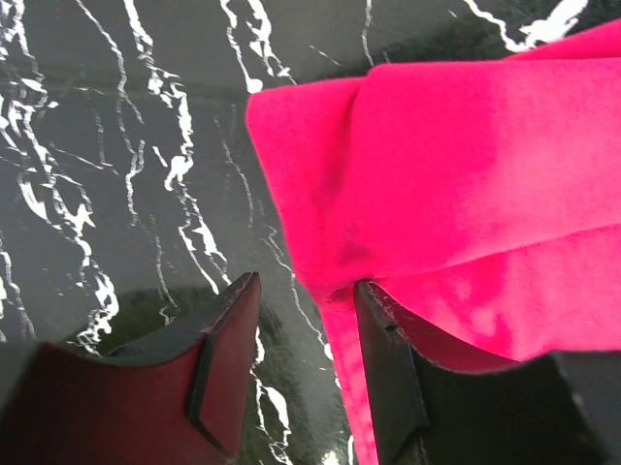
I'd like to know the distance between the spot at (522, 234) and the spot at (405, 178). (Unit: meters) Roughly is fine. around 0.04 m
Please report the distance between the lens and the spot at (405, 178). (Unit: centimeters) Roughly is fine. around 12 cm
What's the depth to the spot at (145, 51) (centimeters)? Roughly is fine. around 18 cm
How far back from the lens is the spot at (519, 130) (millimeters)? around 110 mm
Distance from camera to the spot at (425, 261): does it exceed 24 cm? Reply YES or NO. NO
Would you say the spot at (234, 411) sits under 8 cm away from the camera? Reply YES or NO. NO
